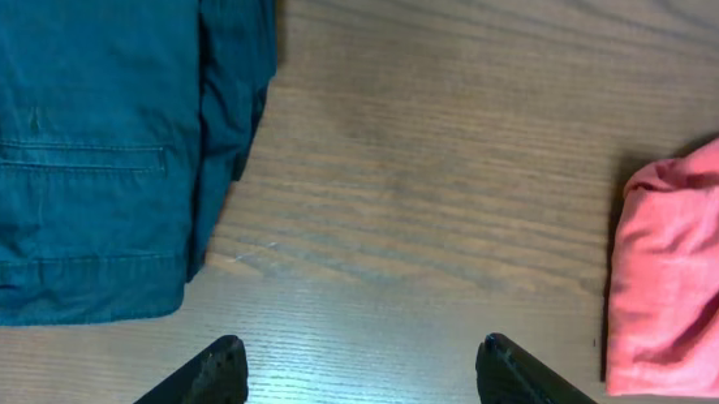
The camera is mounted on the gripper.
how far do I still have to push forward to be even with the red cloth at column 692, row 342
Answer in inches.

Approx. 6.4 inches.

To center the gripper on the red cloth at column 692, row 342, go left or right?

My answer: right.

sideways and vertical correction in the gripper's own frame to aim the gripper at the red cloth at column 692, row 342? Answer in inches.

Shift 9.5 inches right and 6.0 inches down.

